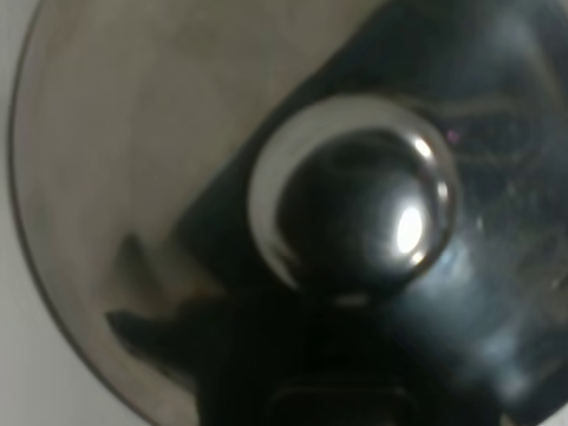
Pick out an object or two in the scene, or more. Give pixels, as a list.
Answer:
- domed lid [172,189]

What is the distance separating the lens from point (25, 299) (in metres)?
0.207

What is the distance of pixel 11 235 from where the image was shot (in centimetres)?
20.6

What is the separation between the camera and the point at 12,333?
0.208 m

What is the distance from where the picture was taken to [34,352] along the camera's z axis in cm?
20.8

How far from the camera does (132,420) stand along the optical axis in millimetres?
206

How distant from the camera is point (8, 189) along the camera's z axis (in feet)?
0.667

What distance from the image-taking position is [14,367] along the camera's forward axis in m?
0.209
